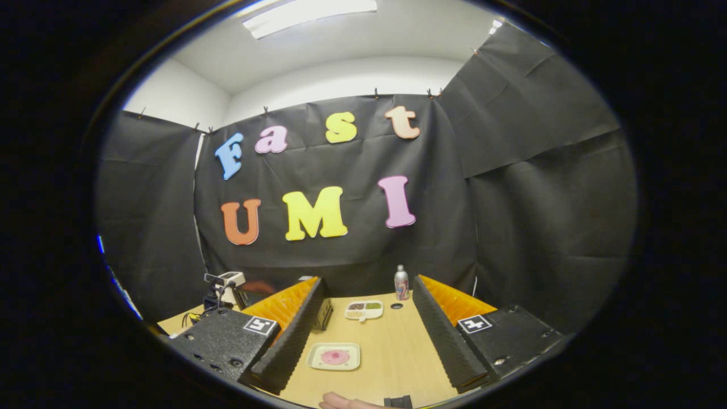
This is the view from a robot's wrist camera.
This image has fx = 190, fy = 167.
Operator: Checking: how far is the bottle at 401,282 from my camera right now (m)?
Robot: 0.709 meters
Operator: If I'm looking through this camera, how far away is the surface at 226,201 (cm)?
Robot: 88.7 centimeters
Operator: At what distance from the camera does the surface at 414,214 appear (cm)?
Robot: 93.2 centimeters
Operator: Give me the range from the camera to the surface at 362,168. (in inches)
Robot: 37.4 inches
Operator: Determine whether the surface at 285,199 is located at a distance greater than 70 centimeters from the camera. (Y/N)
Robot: Y
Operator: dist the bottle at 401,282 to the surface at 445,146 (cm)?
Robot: 86.5 centimeters
